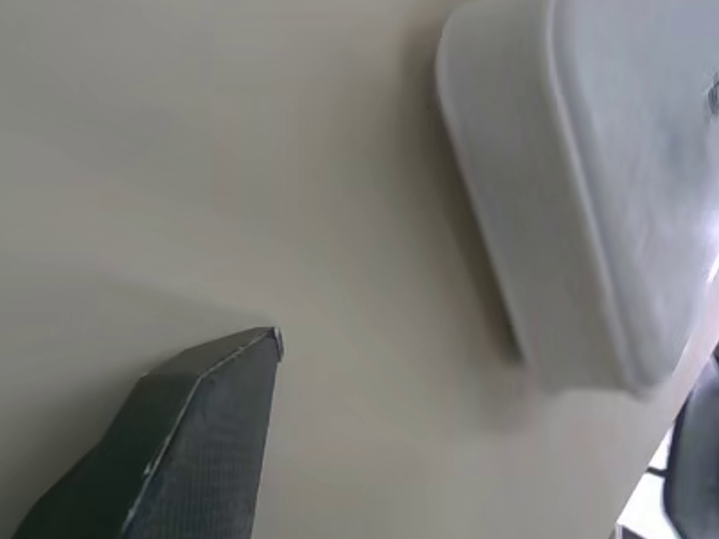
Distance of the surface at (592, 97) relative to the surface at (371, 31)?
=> Somewhere around 4 centimetres.
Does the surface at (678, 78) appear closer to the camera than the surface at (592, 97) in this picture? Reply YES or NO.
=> NO.
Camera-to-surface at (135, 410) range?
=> The camera is 7 centimetres from the surface at (135, 410).
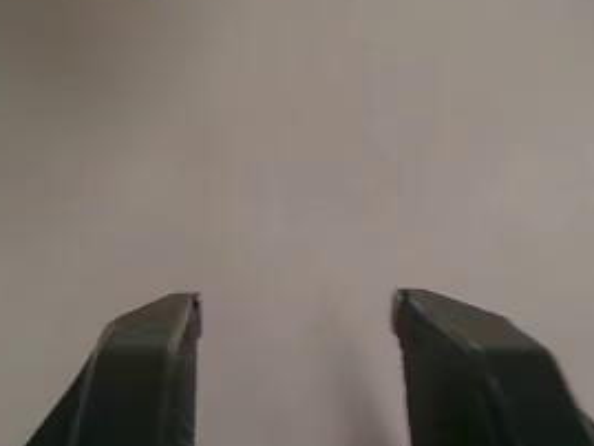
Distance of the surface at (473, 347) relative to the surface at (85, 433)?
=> Somewhere around 3 centimetres.
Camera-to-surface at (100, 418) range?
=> The camera is 7 centimetres from the surface at (100, 418).
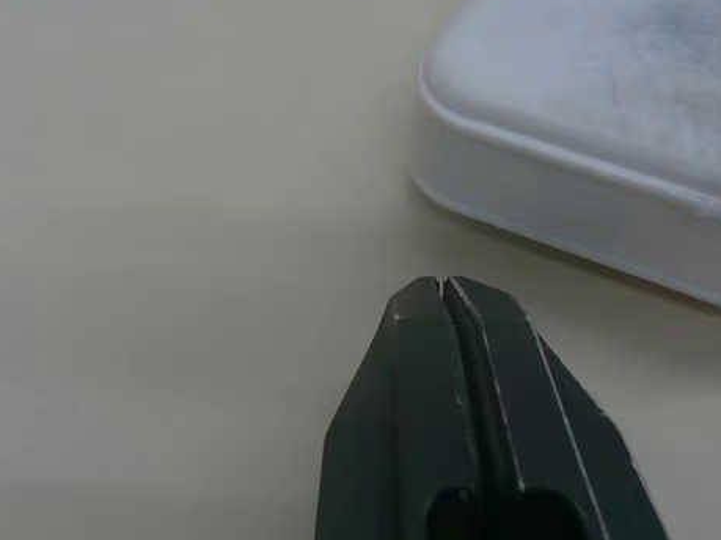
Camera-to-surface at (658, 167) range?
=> The camera is 10 centimetres from the surface at (658, 167).
